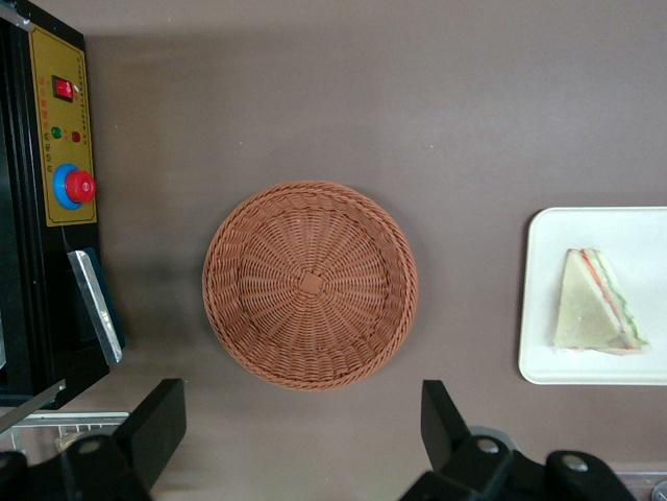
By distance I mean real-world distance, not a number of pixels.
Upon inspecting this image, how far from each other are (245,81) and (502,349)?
537mm

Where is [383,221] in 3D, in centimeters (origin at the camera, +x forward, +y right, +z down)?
(52.1, 6.0, -4.4)

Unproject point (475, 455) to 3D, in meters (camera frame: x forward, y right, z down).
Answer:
(0.100, 0.035, 0.050)

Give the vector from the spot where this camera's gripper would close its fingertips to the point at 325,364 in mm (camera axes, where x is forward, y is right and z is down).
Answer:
(425, -3, 106)

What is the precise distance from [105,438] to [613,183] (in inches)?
25.60

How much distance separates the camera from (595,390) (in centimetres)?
61.4

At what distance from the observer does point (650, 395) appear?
0.611 meters

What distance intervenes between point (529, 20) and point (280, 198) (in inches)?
15.77

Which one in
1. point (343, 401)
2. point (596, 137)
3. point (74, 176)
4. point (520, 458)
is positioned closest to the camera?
point (520, 458)

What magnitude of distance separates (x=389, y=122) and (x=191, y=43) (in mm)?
291

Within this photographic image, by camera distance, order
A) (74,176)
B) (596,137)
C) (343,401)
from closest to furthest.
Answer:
(74,176), (596,137), (343,401)

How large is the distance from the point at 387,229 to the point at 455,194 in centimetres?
12.4

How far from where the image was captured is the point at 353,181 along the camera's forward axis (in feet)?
1.874

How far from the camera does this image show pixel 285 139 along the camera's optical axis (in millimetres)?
565

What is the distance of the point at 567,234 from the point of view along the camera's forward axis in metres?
0.569

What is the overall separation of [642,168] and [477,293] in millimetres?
279

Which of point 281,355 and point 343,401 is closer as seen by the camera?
point 281,355

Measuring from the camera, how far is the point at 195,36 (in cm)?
54.6

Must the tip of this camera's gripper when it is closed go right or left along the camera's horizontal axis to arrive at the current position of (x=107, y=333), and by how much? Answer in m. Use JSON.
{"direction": "left", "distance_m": 0.273}

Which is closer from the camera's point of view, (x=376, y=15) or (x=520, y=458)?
(x=520, y=458)

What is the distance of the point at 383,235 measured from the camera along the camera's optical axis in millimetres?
539

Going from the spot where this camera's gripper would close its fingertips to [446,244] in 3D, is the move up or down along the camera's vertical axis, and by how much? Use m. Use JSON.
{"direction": "up", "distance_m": 0.069}

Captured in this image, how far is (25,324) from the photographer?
0.462 m

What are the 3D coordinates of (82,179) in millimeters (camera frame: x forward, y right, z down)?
(522, -330, -100)

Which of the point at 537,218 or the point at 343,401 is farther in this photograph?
the point at 343,401

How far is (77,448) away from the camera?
102mm

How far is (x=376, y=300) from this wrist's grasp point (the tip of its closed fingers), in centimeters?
42.7
